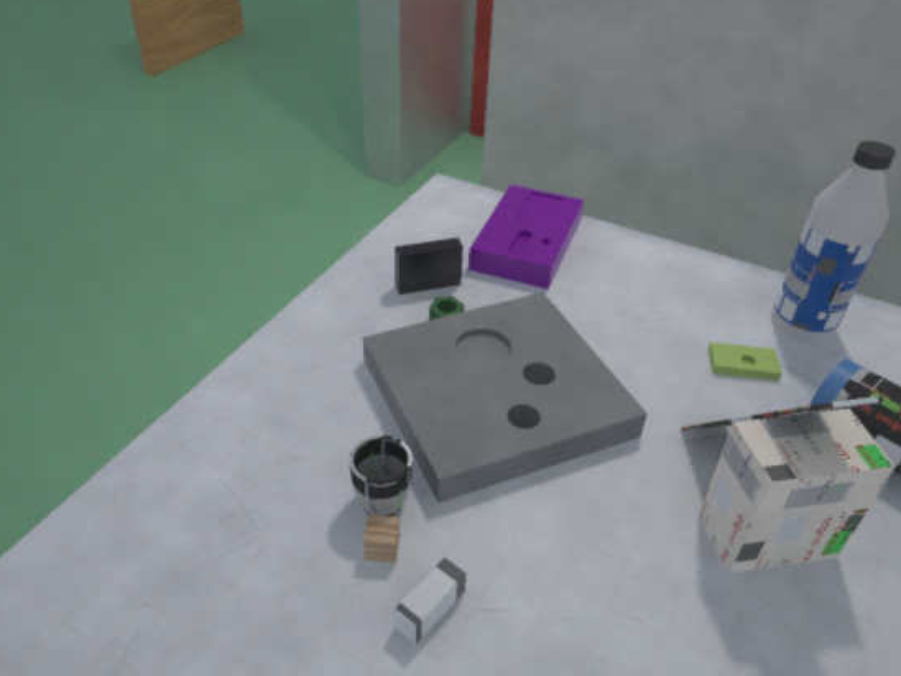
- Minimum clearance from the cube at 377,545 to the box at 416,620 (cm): 3.4
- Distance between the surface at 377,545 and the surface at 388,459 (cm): 7.7
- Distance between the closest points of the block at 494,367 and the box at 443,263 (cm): 7.6
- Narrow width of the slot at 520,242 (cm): 1.6
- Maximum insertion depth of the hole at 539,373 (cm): 2.2
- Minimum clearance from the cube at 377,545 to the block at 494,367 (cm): 4.4
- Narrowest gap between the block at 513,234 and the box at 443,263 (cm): 1.8
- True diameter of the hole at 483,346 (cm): 5.3
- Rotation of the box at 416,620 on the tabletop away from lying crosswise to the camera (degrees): 51
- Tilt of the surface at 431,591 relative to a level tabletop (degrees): 1
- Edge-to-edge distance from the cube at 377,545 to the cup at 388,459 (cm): 0.9
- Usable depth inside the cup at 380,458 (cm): 4.6
